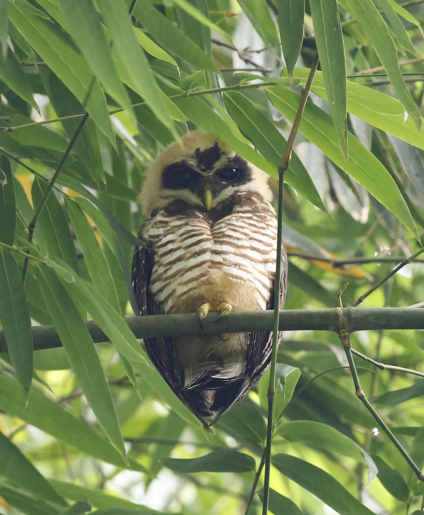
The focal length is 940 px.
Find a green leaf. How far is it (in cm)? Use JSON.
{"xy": [81, 353], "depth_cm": 111.5}
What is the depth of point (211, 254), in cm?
137.1
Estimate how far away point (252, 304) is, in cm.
135.8
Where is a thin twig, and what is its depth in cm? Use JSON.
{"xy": [142, 103], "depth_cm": 119.1}
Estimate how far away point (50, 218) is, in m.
1.284
